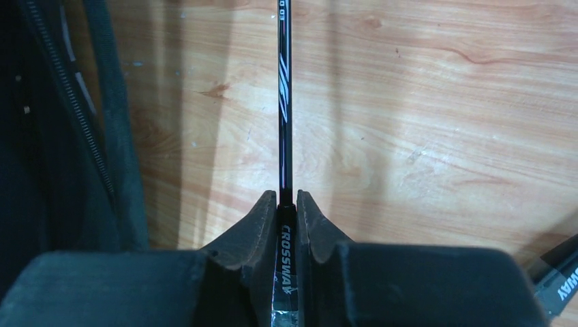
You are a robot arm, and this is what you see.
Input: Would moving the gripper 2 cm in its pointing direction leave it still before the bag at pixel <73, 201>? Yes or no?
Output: yes
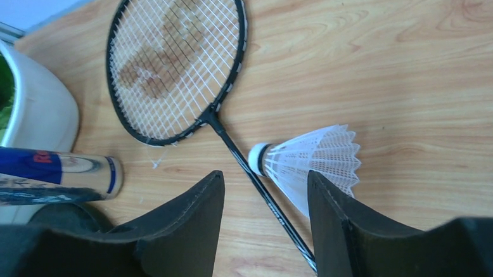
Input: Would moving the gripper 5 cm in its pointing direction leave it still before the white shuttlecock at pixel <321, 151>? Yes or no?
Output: no
